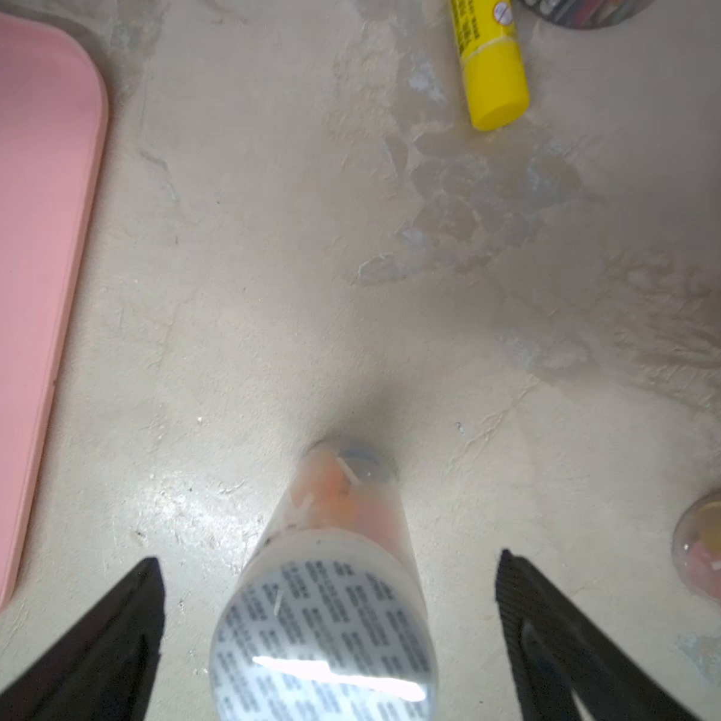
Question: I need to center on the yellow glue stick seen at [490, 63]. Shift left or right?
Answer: Pretty sure it's right.

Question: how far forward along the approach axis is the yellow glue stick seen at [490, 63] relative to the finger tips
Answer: Approximately 15.4 centimetres.

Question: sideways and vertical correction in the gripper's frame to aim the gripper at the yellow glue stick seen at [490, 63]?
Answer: It's 6.8 centimetres right and 11.6 centimetres up.

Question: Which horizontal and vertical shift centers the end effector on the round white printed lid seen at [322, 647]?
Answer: It needs 0.3 centimetres left and 1.0 centimetres down.

